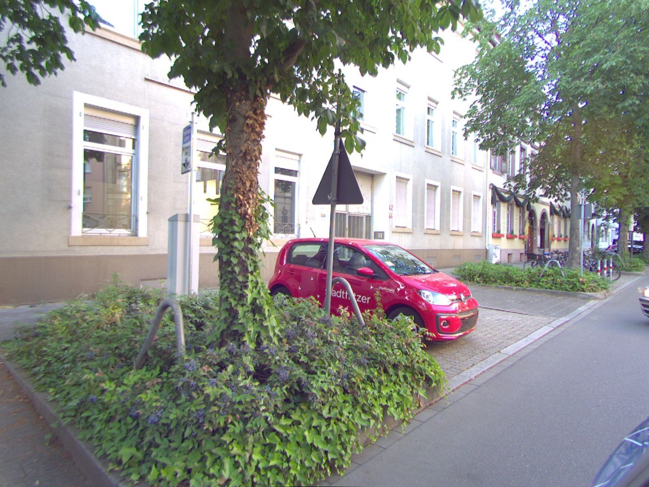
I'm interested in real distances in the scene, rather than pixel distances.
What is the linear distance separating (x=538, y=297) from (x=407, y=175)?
281 inches

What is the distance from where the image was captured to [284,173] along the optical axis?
37.9 ft

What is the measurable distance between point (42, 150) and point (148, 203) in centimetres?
210

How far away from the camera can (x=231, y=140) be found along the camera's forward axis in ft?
10.6

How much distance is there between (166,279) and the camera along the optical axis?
582cm

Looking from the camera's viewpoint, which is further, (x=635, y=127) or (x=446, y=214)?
(x=446, y=214)

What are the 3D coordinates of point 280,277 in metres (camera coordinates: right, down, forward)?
(-0.78, 0.57, 7.08)

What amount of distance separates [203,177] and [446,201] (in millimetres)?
10953

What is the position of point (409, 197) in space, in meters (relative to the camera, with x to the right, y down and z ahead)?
(3.48, -1.80, 16.52)

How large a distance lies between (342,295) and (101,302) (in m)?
3.31

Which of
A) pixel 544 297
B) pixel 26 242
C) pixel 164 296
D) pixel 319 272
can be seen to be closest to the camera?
pixel 164 296

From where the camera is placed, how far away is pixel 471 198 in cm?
2089

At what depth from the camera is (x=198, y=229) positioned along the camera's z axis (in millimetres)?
34860

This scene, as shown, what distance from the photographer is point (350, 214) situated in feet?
47.8

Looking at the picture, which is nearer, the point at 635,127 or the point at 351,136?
the point at 351,136

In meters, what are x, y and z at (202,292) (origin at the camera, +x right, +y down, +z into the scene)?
(-2.77, 1.07, 9.07)

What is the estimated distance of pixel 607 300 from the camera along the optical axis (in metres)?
10.8

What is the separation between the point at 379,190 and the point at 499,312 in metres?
7.85

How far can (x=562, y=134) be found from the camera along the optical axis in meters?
14.4

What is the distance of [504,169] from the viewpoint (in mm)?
24268

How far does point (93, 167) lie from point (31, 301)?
34.0 ft

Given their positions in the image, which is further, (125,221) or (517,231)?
(517,231)

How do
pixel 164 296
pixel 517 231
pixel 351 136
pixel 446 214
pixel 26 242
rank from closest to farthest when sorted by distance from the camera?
pixel 351 136 → pixel 164 296 → pixel 26 242 → pixel 446 214 → pixel 517 231
